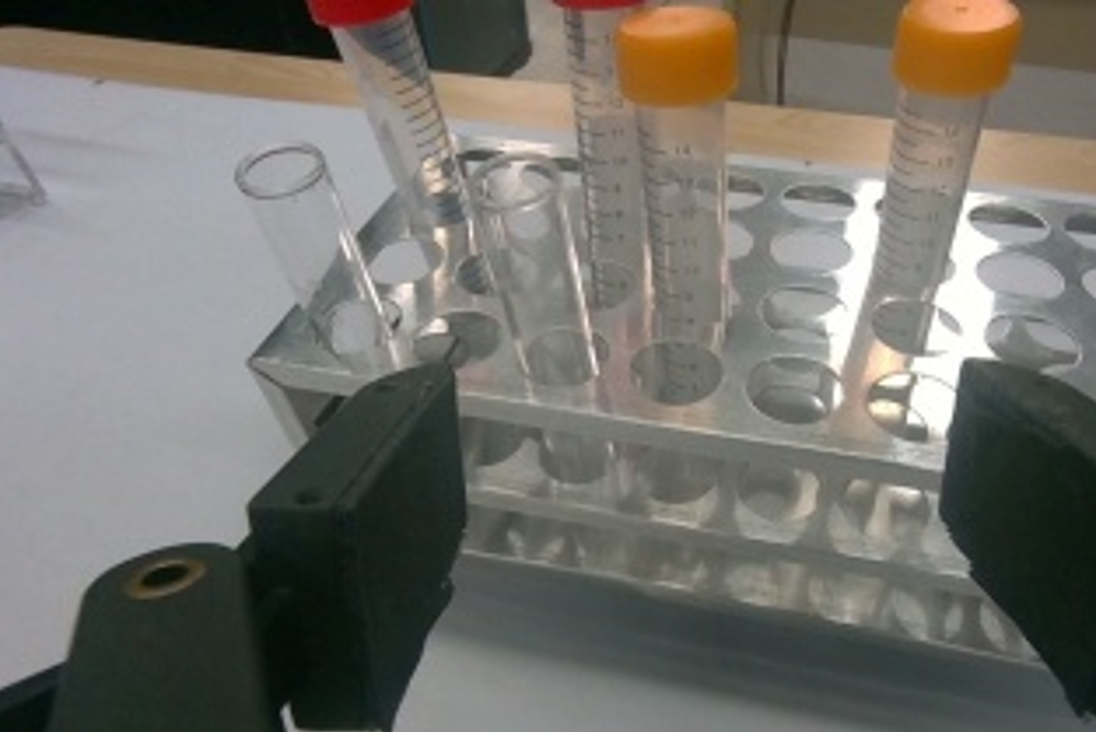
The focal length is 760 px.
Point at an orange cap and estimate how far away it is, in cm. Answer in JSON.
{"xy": [674, 40], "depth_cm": 12.4}
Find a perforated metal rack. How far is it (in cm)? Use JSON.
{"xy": [740, 499], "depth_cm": 15.9}
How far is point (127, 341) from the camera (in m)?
0.27
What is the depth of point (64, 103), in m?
0.41
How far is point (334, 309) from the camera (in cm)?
15.2
